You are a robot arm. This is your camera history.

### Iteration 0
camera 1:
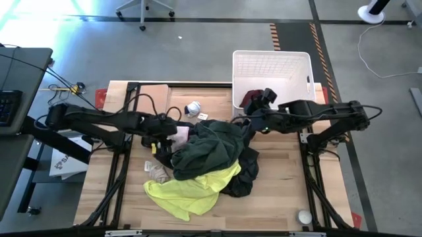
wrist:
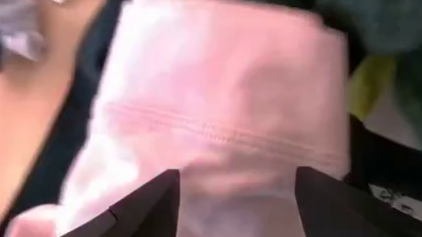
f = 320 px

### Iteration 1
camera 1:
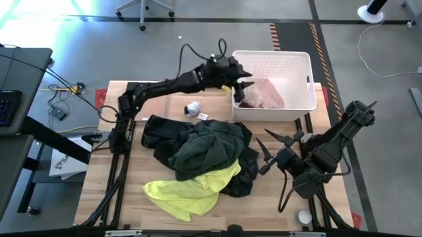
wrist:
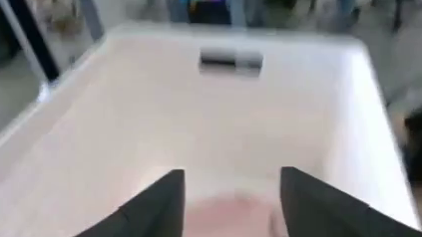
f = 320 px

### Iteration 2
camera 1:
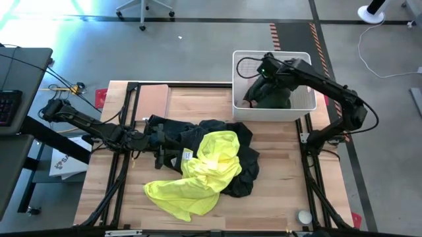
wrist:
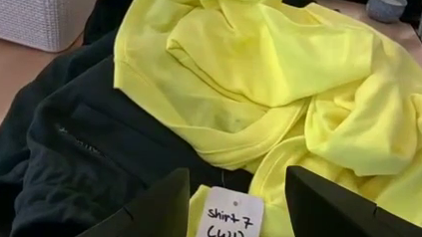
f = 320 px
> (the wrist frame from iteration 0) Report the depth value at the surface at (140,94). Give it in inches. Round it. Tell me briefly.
Its depth is about 5 inches.
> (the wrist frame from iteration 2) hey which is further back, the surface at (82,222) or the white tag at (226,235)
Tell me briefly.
The white tag at (226,235) sits farther back.
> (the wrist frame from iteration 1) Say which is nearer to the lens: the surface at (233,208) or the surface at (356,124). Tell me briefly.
It's the surface at (356,124).
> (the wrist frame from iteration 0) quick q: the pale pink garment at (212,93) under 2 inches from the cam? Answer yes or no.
no
